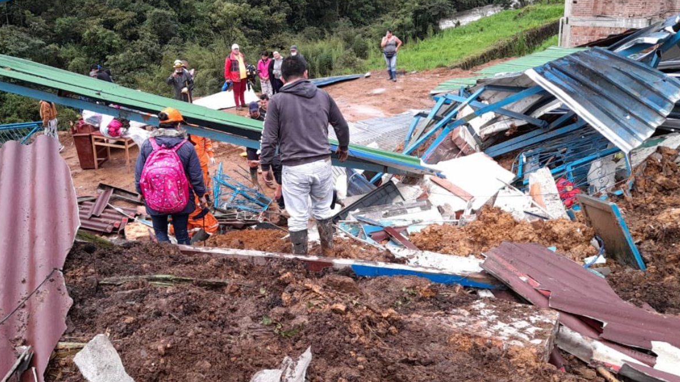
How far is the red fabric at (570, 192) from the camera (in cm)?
685.2
